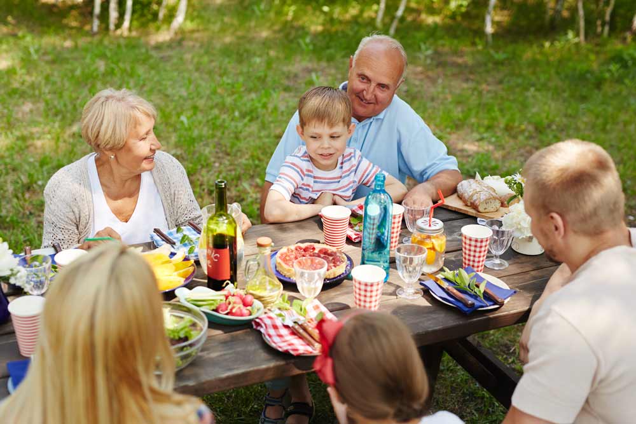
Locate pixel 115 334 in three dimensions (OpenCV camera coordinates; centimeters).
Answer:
(-46, 28, 142)

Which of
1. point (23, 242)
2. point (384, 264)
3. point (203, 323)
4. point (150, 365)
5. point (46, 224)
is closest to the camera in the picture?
point (150, 365)

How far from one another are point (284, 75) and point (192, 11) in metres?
2.86

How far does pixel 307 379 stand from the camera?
3572 millimetres

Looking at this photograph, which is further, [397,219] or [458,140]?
[458,140]

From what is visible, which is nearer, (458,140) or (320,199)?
(320,199)

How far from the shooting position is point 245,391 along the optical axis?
3.51 metres

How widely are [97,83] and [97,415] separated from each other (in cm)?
645

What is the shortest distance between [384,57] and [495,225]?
1.36 m

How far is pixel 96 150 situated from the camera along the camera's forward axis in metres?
3.17

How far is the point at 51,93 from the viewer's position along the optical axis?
6969mm

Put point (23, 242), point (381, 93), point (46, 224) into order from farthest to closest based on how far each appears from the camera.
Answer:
point (23, 242) > point (381, 93) > point (46, 224)

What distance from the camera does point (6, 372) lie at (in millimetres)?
1981

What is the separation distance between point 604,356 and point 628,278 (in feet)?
0.87

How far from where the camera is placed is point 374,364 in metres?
1.59

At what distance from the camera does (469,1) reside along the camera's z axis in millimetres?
10656

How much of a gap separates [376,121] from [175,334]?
225 cm

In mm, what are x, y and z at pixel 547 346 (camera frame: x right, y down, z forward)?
(650, 382, 1759)

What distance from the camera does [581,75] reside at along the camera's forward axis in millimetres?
8633

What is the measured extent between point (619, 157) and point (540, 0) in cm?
540

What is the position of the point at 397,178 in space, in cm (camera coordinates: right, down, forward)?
(51, -22, 402)

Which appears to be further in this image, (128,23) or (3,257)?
(128,23)

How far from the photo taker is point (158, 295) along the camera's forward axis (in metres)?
1.52
